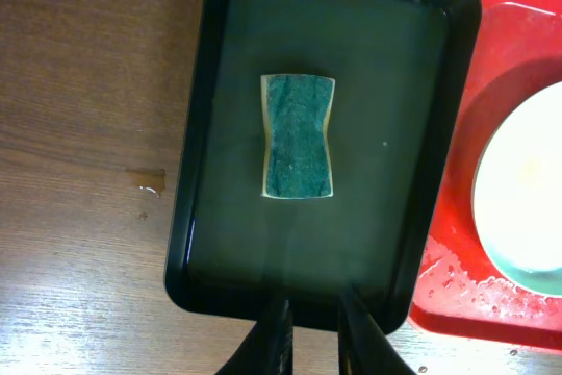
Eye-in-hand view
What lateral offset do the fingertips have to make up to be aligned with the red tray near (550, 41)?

19.6 centimetres to the right

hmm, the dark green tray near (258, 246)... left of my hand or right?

Left

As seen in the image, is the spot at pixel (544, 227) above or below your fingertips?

Above

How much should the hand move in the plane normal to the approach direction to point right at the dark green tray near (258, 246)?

4.9 centimetres to the left, 9.7 centimetres down

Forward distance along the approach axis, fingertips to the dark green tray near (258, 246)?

Around 16.3 centimetres

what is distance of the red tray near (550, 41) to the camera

Around 28.2 centimetres

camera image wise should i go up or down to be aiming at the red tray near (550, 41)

Up

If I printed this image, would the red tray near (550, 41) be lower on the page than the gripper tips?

No

